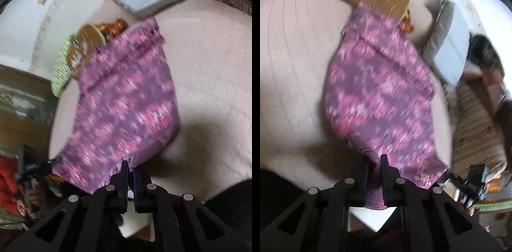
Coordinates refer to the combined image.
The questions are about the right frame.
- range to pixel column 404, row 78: 349mm
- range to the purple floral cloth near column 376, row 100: 230mm
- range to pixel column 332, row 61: 161mm
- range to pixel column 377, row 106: 227mm
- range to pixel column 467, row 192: 243mm
